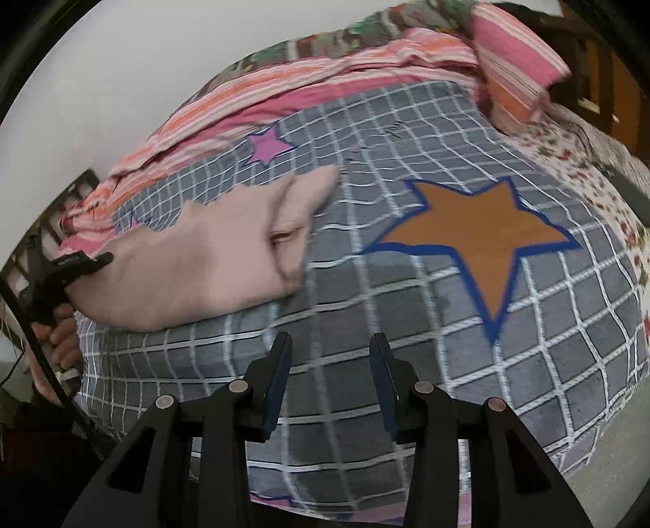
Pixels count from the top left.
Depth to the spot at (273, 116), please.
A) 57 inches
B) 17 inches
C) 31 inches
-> B
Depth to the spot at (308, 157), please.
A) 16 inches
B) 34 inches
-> A
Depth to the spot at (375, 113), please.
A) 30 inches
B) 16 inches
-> B
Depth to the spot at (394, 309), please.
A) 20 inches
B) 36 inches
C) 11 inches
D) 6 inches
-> D
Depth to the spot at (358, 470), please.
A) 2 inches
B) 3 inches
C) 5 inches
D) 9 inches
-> C
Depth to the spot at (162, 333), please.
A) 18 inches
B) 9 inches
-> B
